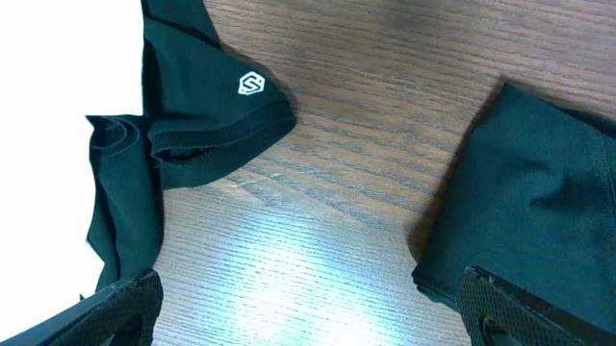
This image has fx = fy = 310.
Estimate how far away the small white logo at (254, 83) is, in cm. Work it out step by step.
Real size ≈ 1.7 cm
Endpoints: (240, 83), (264, 83)
Size in pixels = 264 - 240 = 24 px
Depth = focal length · real size / size in pixels = 310 · 1.7 / 24 = 22.0 cm
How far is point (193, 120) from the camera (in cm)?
21.5
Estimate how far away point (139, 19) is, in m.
0.204
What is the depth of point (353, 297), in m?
0.231
